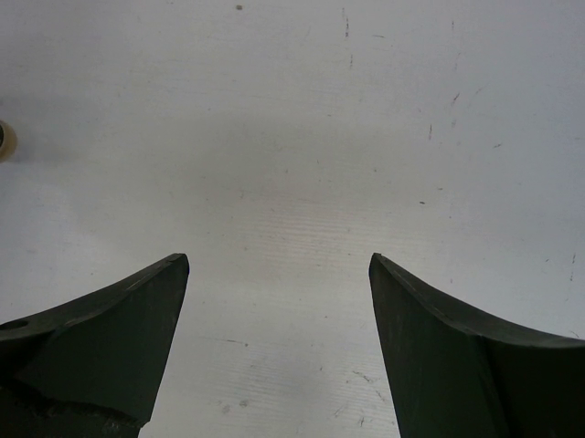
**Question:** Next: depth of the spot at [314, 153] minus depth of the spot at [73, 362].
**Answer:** 0.262 meters

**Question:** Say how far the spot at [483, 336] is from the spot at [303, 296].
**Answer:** 0.249 meters

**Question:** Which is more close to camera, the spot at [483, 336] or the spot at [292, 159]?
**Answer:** the spot at [483, 336]

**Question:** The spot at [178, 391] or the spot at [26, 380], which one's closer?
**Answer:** the spot at [26, 380]

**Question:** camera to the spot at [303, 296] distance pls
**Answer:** 0.314 meters

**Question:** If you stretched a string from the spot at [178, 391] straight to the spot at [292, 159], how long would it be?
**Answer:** 0.227 meters

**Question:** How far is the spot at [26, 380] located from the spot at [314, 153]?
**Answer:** 0.297 meters

